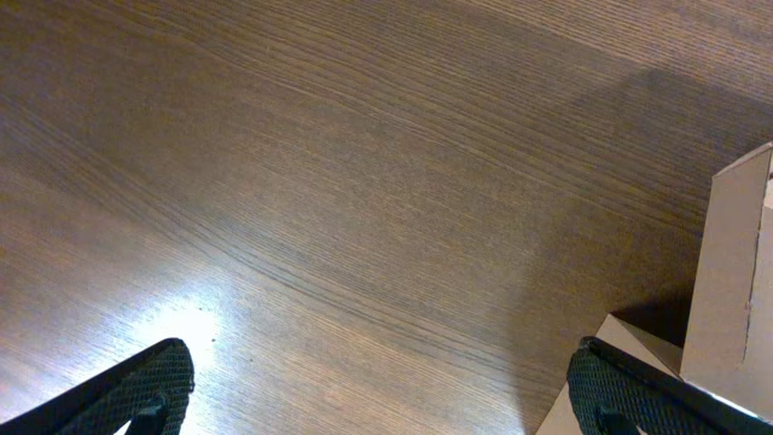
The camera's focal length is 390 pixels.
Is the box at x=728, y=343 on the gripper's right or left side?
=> right
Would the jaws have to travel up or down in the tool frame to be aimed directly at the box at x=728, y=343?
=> down
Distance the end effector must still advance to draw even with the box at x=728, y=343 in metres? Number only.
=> 0.072
